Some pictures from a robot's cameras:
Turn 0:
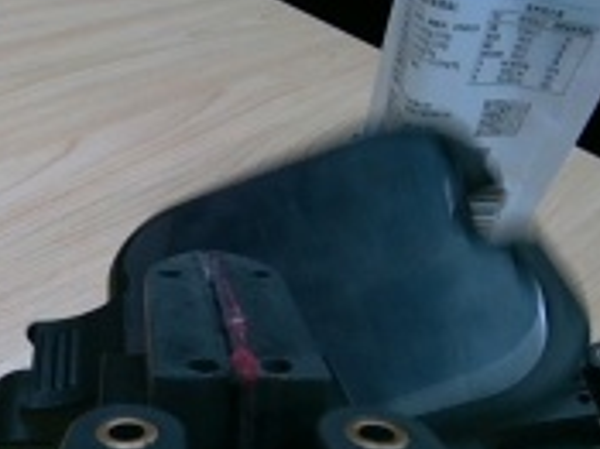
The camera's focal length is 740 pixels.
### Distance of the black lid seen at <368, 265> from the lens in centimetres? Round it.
13

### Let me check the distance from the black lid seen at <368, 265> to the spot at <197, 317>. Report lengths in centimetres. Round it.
5

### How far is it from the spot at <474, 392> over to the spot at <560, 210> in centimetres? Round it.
34

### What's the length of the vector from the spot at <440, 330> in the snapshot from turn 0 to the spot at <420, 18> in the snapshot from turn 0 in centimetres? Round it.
19

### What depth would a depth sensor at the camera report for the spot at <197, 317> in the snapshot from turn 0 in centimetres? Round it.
9

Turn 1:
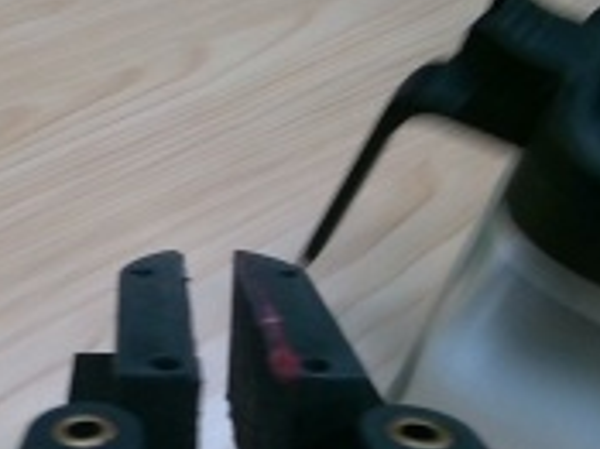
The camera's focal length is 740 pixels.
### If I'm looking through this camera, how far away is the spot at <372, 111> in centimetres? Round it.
28

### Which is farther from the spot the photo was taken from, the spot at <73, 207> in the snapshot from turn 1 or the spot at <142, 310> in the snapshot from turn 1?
spot at <73, 207> in the snapshot from turn 1

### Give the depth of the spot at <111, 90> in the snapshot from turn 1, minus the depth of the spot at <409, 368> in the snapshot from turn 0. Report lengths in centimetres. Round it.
14

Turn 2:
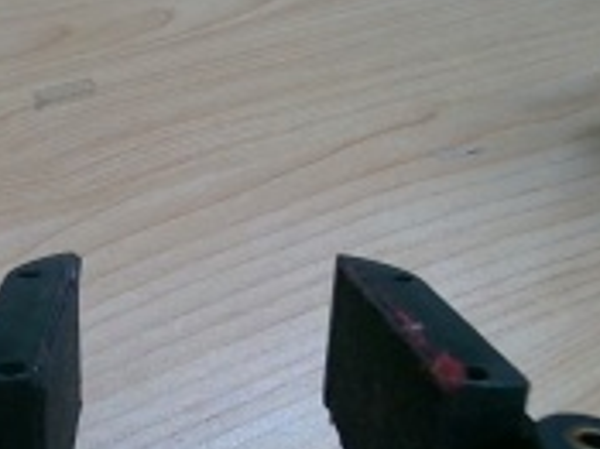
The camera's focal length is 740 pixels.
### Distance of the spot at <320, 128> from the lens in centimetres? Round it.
24

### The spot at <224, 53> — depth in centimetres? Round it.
27

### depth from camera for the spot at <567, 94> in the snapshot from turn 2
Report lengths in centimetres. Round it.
29

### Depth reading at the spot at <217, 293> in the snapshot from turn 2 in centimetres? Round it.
18

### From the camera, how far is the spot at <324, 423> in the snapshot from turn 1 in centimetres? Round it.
8

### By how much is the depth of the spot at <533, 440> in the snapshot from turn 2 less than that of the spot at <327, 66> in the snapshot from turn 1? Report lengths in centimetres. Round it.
23

